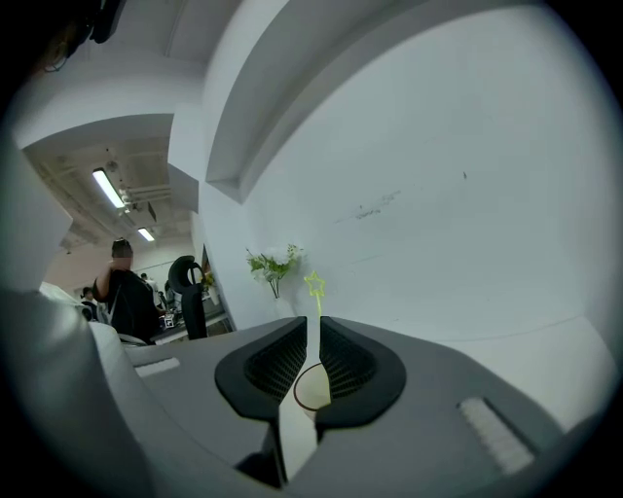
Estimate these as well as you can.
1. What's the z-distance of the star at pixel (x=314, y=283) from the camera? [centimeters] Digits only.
39.5
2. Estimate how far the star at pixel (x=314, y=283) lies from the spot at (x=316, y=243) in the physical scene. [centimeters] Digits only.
11.1
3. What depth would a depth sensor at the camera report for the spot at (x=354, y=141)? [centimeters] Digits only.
25.1
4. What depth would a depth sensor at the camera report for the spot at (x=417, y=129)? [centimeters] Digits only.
17.1
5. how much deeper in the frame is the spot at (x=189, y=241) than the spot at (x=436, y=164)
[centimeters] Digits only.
392.9
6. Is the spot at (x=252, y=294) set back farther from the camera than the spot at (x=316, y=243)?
yes
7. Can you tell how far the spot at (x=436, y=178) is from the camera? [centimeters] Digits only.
17.4
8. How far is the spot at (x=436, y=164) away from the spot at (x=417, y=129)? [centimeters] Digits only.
6.7
